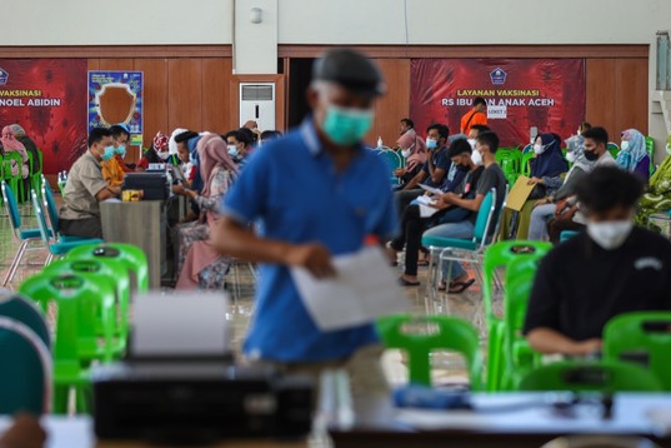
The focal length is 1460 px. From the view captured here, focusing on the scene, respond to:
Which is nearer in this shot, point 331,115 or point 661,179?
point 331,115

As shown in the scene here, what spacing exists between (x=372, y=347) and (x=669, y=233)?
1041 cm

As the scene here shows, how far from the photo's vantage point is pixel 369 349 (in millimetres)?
3681

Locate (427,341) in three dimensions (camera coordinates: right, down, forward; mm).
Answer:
(292, 369, 4598)

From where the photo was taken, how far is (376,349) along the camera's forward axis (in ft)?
12.1

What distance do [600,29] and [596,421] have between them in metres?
20.8

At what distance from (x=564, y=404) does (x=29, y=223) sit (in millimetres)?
14882

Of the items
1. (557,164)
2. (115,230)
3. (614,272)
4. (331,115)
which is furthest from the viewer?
(557,164)

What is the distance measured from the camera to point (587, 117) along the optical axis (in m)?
23.9

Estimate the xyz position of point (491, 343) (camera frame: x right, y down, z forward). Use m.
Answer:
(0.71, 0.54, 6.60)

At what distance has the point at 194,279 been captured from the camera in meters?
10.6

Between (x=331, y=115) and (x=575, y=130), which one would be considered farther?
(x=575, y=130)

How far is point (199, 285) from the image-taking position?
10.6 metres

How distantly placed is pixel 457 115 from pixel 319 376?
2039 centimetres

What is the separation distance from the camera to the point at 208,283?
10572mm

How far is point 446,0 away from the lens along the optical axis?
2340 centimetres

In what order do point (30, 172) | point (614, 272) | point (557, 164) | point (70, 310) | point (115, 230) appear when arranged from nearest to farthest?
point (614, 272)
point (70, 310)
point (115, 230)
point (557, 164)
point (30, 172)

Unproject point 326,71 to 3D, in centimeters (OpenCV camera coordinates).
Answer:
(-2, -38, 362)

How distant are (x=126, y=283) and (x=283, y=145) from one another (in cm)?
284

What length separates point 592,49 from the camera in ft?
77.4

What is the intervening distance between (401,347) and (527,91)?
19.6 m

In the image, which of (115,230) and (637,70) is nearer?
(115,230)

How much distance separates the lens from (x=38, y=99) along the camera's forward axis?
951 inches
